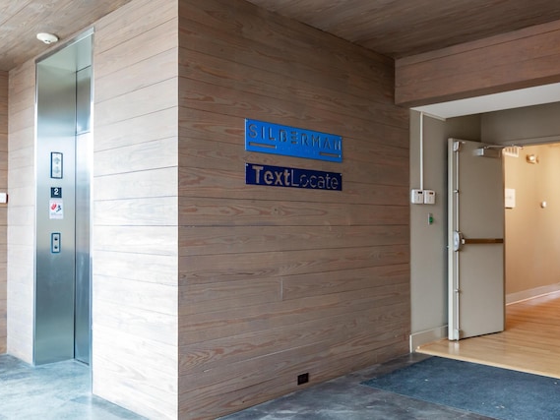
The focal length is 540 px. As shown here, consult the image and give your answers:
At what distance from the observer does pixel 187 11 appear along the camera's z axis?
11.1 ft

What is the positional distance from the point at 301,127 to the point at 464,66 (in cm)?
159

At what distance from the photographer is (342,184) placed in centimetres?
440

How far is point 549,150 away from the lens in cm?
945

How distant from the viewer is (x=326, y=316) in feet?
14.0

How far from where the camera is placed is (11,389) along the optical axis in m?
4.13

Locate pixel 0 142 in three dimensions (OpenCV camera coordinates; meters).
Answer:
(-2.69, -0.65, 5.28)

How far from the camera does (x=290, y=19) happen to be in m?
4.02

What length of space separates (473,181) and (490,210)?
45 centimetres

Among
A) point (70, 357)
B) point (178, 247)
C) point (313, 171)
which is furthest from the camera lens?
point (70, 357)

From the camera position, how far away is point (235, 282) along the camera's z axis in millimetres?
3602

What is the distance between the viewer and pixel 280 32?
3960mm

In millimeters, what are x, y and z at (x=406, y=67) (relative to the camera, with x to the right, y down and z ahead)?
(1166, -1311, 4963)

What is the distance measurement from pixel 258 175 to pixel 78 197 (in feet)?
7.27

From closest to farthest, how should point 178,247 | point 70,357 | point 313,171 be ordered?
point 178,247 < point 313,171 < point 70,357

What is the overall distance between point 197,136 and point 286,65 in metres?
1.02

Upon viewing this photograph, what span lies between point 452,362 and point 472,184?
199 centimetres

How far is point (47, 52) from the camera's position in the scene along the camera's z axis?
4695mm

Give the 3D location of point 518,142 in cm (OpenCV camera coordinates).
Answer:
(270, -77, 611)

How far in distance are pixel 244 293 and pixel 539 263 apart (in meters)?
6.93

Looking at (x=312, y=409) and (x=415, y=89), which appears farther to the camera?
(x=415, y=89)

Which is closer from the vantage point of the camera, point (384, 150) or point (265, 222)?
point (265, 222)

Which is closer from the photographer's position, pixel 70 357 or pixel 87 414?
pixel 87 414
